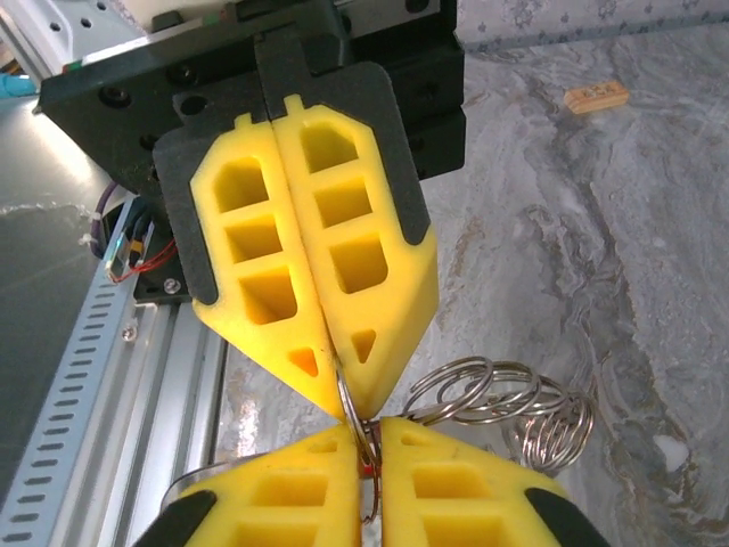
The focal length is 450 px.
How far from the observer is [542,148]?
0.46 meters

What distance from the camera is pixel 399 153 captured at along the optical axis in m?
0.09

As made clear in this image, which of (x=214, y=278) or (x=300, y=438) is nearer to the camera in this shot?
(x=214, y=278)

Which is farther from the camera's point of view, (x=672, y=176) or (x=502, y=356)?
(x=672, y=176)

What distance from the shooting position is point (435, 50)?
12.1 cm

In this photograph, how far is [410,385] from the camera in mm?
315

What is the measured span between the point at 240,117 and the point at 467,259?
30.9cm

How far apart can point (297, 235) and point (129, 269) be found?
368 mm

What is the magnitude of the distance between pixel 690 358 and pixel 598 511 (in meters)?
0.13

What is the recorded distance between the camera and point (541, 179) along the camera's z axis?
0.43 meters

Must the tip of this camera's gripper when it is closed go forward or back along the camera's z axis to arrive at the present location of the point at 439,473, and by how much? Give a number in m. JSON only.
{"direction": "back", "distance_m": 0.022}

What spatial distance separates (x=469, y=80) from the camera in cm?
55.8

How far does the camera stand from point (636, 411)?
29.0 centimetres

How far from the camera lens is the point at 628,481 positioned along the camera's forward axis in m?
0.27

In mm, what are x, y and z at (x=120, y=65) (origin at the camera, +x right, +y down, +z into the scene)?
(-57, -49, 103)

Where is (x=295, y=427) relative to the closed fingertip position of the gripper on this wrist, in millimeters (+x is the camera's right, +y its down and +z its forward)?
(-49, 70, 211)

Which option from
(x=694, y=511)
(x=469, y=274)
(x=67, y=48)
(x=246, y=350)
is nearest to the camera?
(x=246, y=350)

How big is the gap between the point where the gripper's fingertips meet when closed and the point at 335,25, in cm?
9.0

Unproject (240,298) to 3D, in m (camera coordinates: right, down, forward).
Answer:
(-0.025, 0.005, 0.088)

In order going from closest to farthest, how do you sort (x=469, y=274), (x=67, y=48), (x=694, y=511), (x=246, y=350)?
(x=246, y=350) → (x=694, y=511) → (x=67, y=48) → (x=469, y=274)

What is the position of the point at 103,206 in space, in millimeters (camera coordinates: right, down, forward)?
(-269, -69, 451)

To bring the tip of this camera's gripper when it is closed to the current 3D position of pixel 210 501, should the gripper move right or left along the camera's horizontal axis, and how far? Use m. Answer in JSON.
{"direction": "left", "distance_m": 0.023}

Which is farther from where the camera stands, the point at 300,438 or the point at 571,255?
the point at 571,255

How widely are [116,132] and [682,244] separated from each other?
0.42m

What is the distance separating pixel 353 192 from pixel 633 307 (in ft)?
1.07

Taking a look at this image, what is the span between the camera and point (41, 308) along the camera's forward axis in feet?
1.27

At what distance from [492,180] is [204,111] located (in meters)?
0.38
